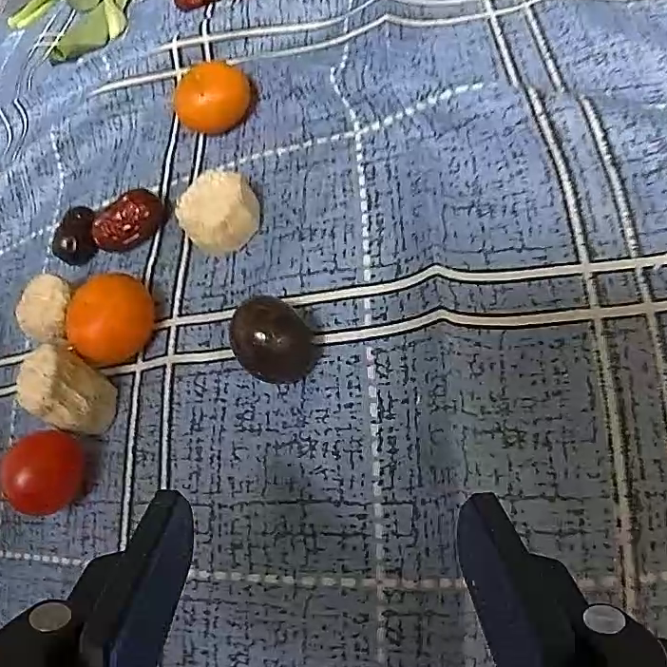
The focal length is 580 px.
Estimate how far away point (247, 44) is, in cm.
25.1
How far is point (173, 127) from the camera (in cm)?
25.5
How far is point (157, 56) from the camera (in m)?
0.254
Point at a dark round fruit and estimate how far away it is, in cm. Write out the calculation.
Location: (270, 335)
Edges: (237, 307), (304, 374)
Size in pixels = √((304 - 237)² + (374 - 307)²) = 95 px
True size ≈ 2.8 cm
Depth = focal length · true size / size in pixels = 580 · 2.8 / 95 = 17.1 cm
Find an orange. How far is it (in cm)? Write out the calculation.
Location: (111, 314)
Edges: (110, 273), (110, 365)
Size in pixels = 365 - 273 = 92 px
True size ≈ 3.2 cm
Depth = focal length · true size / size in pixels = 580 · 3.2 / 92 = 20.2 cm
